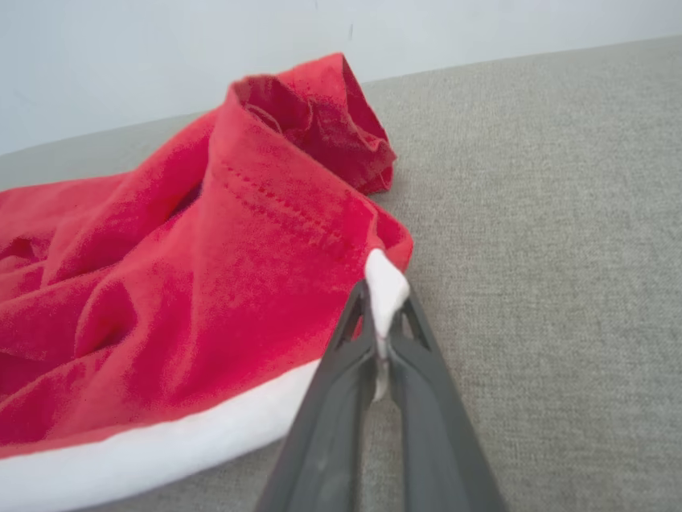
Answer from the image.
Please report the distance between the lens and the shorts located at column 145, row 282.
Approximately 13.8cm.
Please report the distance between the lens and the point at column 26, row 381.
Approximately 16.5cm.
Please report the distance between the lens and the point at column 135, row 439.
Approximately 10.8cm.
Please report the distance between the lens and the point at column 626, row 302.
Approximately 12.1cm.
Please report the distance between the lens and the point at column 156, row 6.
Approximately 52.2cm.
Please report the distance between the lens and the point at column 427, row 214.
Approximately 17.7cm.
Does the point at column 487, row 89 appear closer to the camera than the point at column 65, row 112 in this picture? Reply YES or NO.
YES.
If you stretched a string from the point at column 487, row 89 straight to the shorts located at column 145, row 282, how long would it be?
Approximately 23.4cm.
